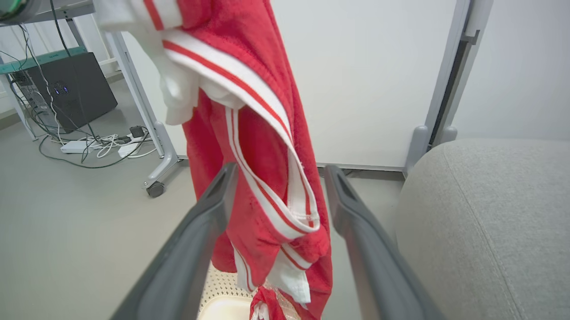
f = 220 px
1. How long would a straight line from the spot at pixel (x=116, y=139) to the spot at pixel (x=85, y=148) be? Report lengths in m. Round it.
Approximately 0.19 meters
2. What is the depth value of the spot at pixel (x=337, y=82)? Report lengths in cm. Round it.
Approximately 63 centimeters
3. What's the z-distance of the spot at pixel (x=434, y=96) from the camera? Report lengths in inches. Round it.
Approximately 23 inches
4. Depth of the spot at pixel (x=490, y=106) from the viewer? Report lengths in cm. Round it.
Approximately 57 centimeters
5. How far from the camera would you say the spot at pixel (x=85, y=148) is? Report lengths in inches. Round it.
Approximately 49 inches
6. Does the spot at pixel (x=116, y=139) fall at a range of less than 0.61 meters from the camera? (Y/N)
N
